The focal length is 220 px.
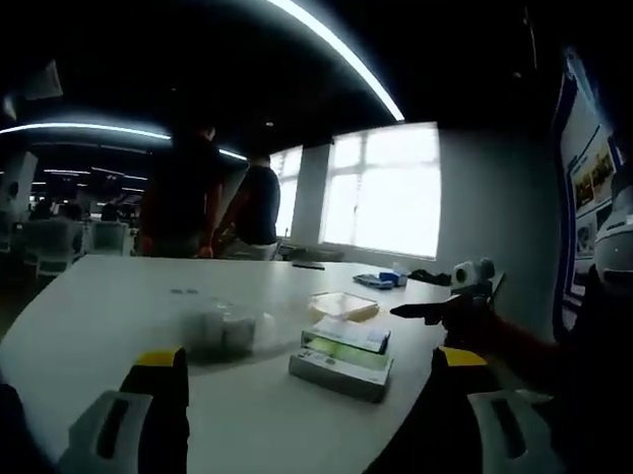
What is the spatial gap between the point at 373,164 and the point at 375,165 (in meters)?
0.044

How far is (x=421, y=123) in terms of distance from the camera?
7.711ft

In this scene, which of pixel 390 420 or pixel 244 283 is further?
pixel 244 283

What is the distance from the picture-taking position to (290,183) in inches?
155.81

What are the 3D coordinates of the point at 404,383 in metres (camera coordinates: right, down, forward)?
(0.124, 0.200, 0.229)

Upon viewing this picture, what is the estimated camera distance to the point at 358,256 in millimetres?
2880

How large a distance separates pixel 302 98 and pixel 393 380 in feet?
11.109

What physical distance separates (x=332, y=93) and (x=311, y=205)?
1.819m

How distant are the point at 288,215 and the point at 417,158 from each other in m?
2.424

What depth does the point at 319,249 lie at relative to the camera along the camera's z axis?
131.02 inches

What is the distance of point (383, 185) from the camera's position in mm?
2730

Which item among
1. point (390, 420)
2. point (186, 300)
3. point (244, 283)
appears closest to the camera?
point (390, 420)

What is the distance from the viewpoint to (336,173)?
3.294m

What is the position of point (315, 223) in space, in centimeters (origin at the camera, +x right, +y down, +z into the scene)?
(-1.7, -20.8, 339.8)

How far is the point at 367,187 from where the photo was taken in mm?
2897

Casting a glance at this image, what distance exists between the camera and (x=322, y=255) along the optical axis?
2.999 m

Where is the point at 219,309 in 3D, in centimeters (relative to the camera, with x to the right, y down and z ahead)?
(-13.8, 10.1, 27.2)

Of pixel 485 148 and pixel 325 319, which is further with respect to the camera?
pixel 485 148

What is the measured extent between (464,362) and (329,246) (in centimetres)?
315.4

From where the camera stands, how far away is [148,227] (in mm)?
952

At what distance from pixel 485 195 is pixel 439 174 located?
62.4cm

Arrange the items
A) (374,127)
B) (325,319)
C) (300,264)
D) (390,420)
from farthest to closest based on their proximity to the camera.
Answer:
(374,127) > (300,264) > (325,319) > (390,420)

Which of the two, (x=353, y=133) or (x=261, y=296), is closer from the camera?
(x=261, y=296)
